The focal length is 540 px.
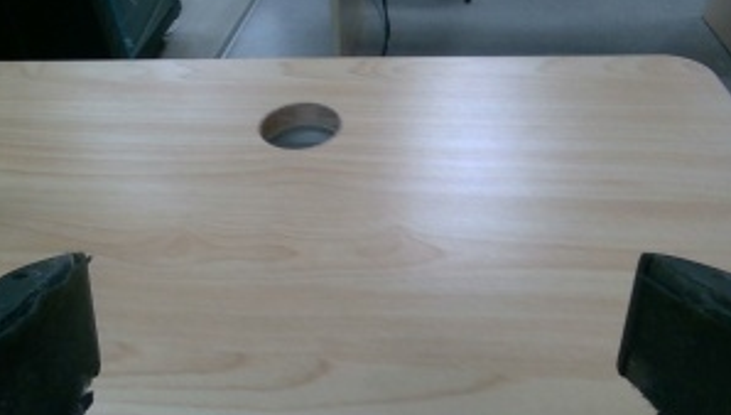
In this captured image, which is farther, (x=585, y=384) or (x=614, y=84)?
(x=614, y=84)

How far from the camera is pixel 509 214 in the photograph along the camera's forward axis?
260mm

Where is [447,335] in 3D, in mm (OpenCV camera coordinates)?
(32, 50, 211)

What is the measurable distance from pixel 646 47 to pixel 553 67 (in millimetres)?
1596

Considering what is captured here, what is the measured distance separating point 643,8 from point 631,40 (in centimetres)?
24.4

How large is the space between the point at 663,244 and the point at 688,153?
73mm

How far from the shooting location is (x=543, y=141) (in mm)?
303

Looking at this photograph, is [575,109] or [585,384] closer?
[585,384]

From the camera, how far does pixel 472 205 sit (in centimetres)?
26.6

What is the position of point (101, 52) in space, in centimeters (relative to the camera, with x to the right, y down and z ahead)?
(-73.4, -43.1, 144.3)

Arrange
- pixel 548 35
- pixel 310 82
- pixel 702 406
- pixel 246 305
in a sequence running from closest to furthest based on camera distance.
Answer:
pixel 702 406 < pixel 246 305 < pixel 310 82 < pixel 548 35

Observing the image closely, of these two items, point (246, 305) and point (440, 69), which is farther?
point (440, 69)

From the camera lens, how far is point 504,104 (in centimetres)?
33.0

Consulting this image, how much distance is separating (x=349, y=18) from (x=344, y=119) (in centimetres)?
137.7

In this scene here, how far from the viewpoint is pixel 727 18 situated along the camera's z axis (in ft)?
5.714

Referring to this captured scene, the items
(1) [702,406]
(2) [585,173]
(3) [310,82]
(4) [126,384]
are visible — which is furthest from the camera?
(3) [310,82]

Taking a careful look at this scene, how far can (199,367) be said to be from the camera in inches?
7.84

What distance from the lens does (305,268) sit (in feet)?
0.776

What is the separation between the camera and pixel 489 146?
0.987 feet

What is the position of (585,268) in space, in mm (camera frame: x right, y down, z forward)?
(93, 27, 235)

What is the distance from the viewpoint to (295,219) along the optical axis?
0.260 m

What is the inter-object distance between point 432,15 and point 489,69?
1.704 m

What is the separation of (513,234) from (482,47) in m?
1.630
